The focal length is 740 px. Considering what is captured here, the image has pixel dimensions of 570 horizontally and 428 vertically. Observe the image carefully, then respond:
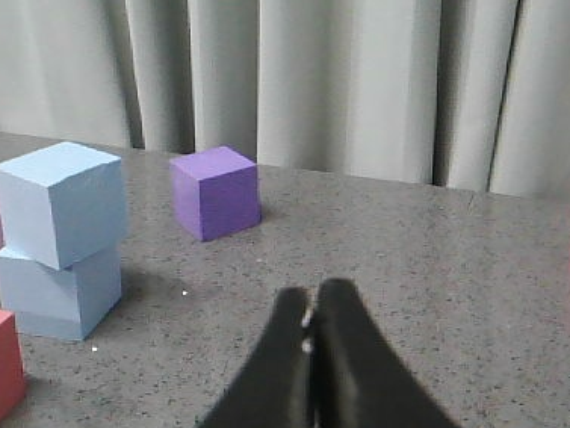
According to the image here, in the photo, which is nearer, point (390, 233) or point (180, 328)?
point (180, 328)

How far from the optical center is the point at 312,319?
0.101 meters

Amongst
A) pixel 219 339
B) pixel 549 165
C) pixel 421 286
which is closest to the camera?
pixel 219 339

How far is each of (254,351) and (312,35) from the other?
2.328 ft

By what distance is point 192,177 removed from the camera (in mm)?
644

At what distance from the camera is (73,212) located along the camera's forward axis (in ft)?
1.634

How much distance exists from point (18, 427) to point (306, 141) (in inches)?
17.73

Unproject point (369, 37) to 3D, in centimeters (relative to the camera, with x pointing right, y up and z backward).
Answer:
(8.6, 17.8, -73.6)

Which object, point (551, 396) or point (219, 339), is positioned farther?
point (219, 339)

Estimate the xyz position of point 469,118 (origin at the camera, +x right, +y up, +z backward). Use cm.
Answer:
(18.4, 9.4, -73.0)

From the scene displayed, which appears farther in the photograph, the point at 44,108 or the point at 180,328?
the point at 44,108

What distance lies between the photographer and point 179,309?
57.1 cm

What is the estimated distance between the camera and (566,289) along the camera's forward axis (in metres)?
0.586

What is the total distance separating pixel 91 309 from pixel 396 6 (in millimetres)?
395

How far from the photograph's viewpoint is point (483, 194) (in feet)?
2.437

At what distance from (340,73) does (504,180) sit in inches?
8.02

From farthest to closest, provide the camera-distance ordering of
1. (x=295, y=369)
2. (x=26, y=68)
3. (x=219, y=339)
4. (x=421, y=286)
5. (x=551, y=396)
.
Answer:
(x=26, y=68) → (x=421, y=286) → (x=219, y=339) → (x=551, y=396) → (x=295, y=369)

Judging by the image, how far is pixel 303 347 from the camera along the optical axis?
0.308 feet

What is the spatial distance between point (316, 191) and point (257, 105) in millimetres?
156

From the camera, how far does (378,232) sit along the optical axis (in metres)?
0.675

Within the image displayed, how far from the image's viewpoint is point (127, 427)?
1.515 feet

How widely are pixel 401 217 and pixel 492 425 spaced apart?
0.277 metres

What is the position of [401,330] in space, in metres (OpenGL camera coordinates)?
(0.083, -0.083, -0.542)
